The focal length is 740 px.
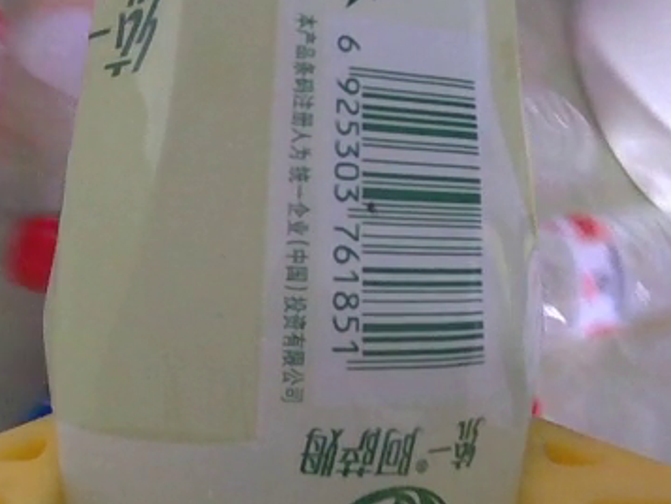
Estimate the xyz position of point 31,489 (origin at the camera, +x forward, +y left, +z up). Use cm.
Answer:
(7.2, 2.9, -2.3)

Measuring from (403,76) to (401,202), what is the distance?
0.040 feet

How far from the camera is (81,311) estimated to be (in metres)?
0.07

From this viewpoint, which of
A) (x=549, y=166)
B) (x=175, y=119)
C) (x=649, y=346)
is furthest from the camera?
(x=649, y=346)

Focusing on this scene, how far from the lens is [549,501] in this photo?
0.07 metres

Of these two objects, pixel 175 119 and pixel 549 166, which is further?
pixel 549 166

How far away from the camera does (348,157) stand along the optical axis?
68 millimetres

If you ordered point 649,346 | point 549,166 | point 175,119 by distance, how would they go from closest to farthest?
point 175,119, point 549,166, point 649,346

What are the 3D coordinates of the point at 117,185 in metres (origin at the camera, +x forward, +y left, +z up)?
(0.067, 0.020, 0.006)

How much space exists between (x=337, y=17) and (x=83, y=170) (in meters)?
0.03

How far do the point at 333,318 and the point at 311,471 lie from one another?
1.3cm

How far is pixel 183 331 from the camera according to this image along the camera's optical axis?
0.213 ft

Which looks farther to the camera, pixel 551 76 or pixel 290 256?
pixel 551 76

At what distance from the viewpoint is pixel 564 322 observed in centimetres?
36.7

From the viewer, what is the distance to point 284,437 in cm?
6.6

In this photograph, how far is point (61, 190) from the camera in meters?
0.26

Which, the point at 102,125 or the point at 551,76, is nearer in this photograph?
the point at 102,125

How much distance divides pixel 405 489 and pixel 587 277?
325mm

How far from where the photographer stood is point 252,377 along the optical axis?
65 millimetres

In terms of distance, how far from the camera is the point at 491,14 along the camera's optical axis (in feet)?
0.25

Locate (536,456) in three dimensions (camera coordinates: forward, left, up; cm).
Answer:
(8.3, -2.1, -2.2)

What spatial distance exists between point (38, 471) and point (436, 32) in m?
0.06
